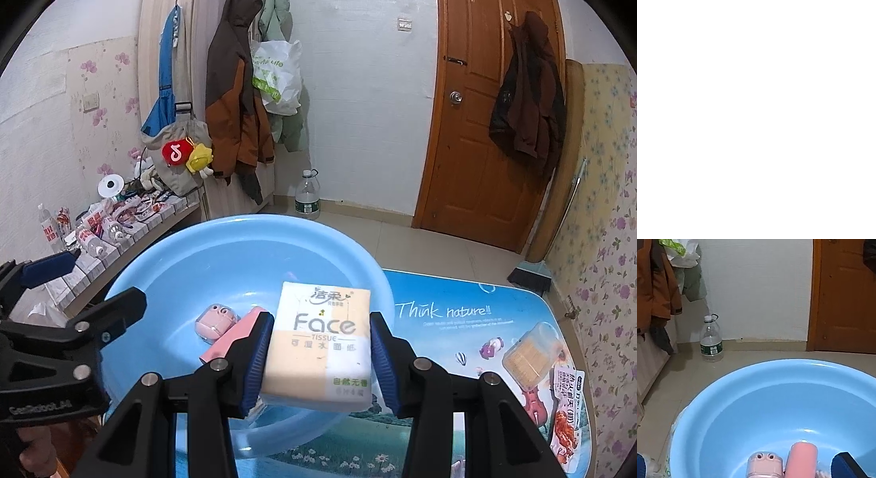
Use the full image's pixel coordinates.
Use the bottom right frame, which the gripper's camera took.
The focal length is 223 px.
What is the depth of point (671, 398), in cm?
128.8
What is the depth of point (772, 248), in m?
1.22
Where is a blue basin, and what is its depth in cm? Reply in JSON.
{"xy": [774, 375], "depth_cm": 28.2}
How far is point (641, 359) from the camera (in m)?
1.11
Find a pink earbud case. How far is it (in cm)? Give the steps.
Position in the image: (763, 469)
Edge pixels: (746, 471), (783, 471)
Size in pixels = 783 - 746 = 37 px
Actual size ~ 4.1 cm
Distance = focal length * actual size / size in pixels = 223 * 4.1 / 37 = 24.7 cm
